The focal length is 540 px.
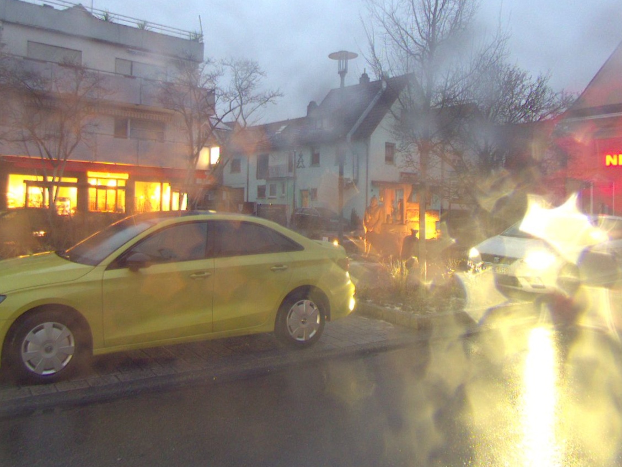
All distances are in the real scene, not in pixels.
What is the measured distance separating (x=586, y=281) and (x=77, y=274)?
875 cm

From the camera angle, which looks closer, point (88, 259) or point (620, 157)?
point (88, 259)

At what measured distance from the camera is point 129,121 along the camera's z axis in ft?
86.4

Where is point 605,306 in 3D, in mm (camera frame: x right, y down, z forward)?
(4671, 1100, 9262)

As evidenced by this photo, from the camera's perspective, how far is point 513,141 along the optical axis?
61.4 feet

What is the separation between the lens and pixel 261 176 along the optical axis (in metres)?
46.6

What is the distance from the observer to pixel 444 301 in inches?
323

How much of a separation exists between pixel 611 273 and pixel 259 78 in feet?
24.3

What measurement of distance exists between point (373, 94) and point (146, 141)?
18.7 meters

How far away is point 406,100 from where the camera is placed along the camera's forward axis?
8260 mm

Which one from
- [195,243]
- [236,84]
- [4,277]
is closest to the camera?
[4,277]

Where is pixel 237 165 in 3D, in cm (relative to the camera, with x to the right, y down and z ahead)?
(-673, -598, 4913)

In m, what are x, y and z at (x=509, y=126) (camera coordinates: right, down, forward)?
(6.37, -3.36, 18.08)

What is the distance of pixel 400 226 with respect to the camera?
633 inches

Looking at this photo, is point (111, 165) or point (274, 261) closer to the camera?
point (274, 261)

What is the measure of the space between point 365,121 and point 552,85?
19655mm

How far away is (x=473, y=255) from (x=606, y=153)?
95.5ft

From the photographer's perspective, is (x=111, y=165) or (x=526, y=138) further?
(x=111, y=165)

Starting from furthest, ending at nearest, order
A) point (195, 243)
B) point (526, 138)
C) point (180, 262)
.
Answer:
point (526, 138), point (195, 243), point (180, 262)

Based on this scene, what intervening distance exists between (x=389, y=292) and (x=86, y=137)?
19243 millimetres

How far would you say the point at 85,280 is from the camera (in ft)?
15.3

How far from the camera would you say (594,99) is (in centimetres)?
3523

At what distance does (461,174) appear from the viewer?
19136mm
